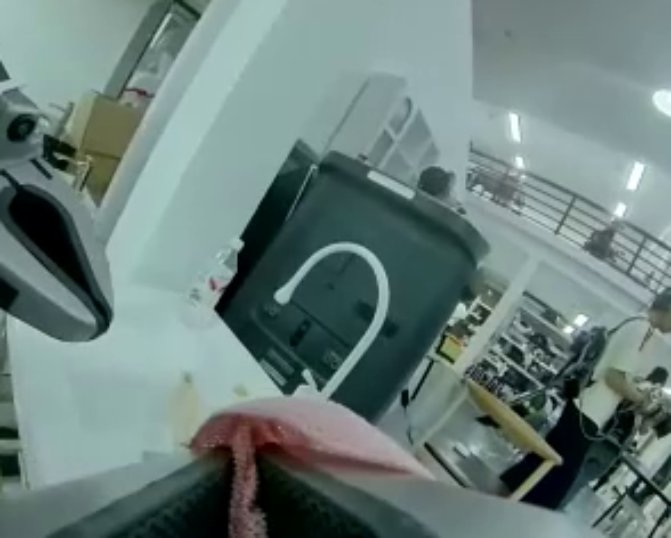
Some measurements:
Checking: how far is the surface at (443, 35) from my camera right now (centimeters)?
It's about 257.9 cm away.

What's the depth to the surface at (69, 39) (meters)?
Estimated at 1.997 m.

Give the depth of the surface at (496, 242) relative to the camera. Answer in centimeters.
The depth is 589.8 cm.

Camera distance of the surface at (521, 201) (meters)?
About 5.662 m from the camera.

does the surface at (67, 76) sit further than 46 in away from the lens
Yep

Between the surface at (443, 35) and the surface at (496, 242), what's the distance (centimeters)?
It comes to 404.5 cm.

